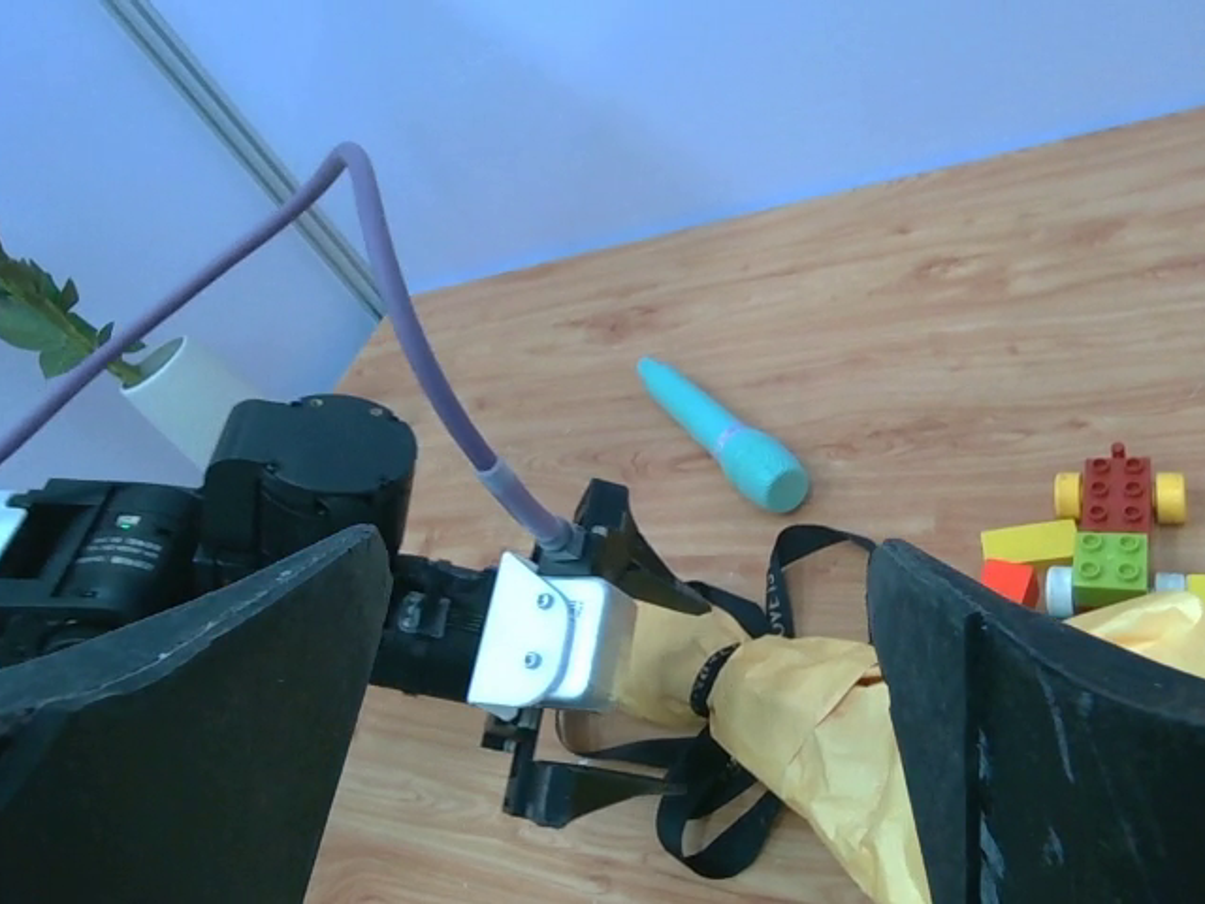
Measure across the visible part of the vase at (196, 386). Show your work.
True size: about 7.8 cm
Edges: (160, 430), (219, 360)
Size in pixels = sqrt((219 - 160)^2 + (430 - 360)^2) = 92 px
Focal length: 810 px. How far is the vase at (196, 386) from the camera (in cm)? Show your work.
Distance = focal length * true size / size in pixels = 810 * 7.8 / 92 = 68.7 cm
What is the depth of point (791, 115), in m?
0.76
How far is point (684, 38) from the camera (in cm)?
73.8
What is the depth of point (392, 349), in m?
1.02
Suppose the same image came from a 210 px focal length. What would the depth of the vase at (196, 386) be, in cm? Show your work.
Distance = focal length * true size / size in pixels = 210 * 7.8 / 92 = 17.8 cm
